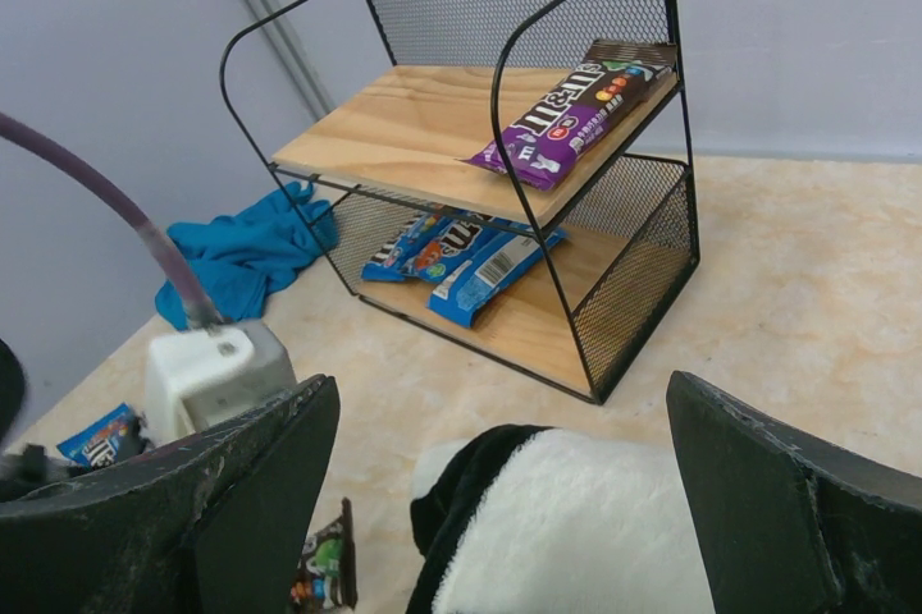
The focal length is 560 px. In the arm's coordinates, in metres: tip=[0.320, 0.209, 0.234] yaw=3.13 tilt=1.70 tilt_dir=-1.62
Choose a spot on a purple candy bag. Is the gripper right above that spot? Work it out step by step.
Purple candy bag: pixel (606, 86)
Going straight down, the gripper lands at: (559, 502)
Error right in the picture ≈ 0.054 m
Error up in the picture ≈ 0.226 m
Picture right, in the arm's axes = (cos(yaw), sin(yaw)) = (cos(3.13), sin(3.13)) = (-1.000, 0.012)
Picture up, in the arm's axes = (-sin(yaw), cos(yaw)) = (-0.012, -1.000)
Move = error right × picture right + error up × picture up = 0.054 × (-1.000, 0.012) + 0.226 × (-0.012, -1.000) = (-0.057, -0.225) m
Target = tip + move = (0.320, 0.209) + (-0.057, -0.225) = (0.263, -0.016) m
Distance to move = √((-0.057)² + (-0.225)²) = 0.232 m
Lined up (within 0.02 m)? 0.232 ≥ 0.02, so no
